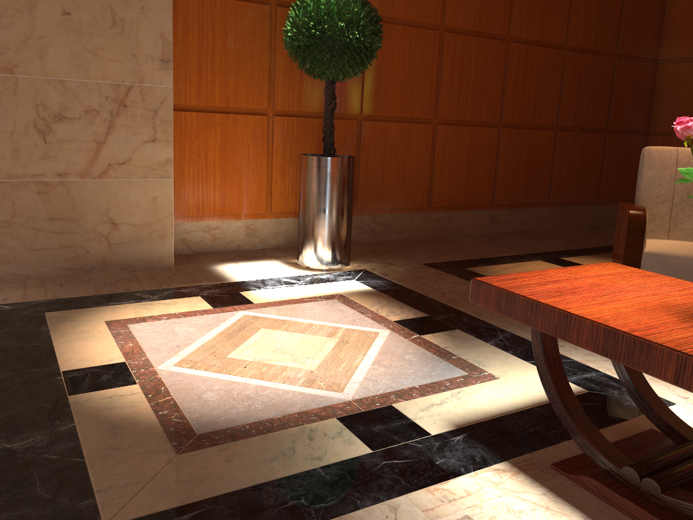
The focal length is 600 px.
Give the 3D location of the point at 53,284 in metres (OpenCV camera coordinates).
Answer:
(-1.73, 0.29, 3.54)

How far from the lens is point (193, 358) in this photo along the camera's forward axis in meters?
2.56

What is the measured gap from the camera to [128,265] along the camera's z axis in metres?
3.94

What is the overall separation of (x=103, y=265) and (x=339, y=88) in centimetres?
227

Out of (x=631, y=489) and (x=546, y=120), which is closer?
(x=631, y=489)

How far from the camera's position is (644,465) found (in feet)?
5.53

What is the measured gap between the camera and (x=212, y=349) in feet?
8.78

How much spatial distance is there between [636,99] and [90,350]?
637 cm

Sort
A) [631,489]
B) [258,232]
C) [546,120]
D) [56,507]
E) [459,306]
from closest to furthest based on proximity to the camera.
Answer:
[56,507] < [631,489] < [459,306] < [258,232] < [546,120]

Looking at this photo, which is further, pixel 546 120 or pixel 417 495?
pixel 546 120

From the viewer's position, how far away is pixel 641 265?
362 cm

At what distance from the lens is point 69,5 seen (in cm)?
350

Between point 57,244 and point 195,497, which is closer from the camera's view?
point 195,497

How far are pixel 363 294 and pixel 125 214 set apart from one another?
1626 mm

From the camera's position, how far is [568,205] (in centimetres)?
653

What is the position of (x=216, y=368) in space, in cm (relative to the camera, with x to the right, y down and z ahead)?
(-53, 55, 247)

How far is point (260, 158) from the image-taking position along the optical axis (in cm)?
461

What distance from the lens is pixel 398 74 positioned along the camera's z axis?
5102mm

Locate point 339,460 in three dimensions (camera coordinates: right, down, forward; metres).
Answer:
(-0.02, 0.69, 1.84)

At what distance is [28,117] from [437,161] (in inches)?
132

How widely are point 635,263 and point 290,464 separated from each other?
2688mm

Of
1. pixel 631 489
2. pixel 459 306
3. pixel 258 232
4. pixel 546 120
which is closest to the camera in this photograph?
pixel 631 489

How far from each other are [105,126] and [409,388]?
100 inches
